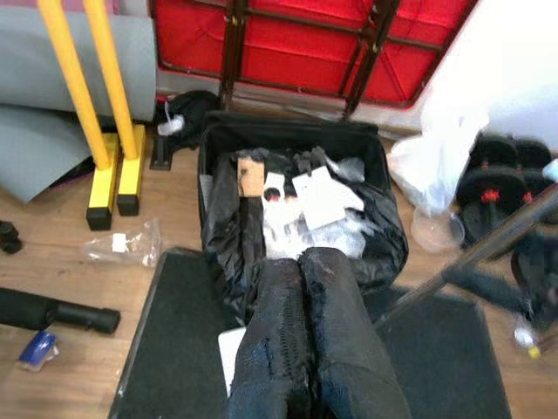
**Question:** Taking the blue scrap @ x=34, y=346 as the closer one, how much farther is the spot at pixel x=96, y=217?
**Answer:** 6.2 inches, approximately.

**Question:** Distance of the spot at pixel x=357, y=22 from the lens?
**Answer:** Depth: 37.9 inches.

**Question:** Between the spot at pixel x=252, y=229 and the spot at pixel x=194, y=124, what's closest to the camera?
**Answer:** Looks like the spot at pixel x=252, y=229.

**Question:** Q: distance between the blue scrap @ x=34, y=346 and the spot at pixel x=96, y=217?
**Answer:** 12.6 inches

**Question:** Work out whether the spot at pixel x=54, y=370 or the spot at pixel x=545, y=22 is the more distant one.
**Answer:** the spot at pixel x=545, y=22

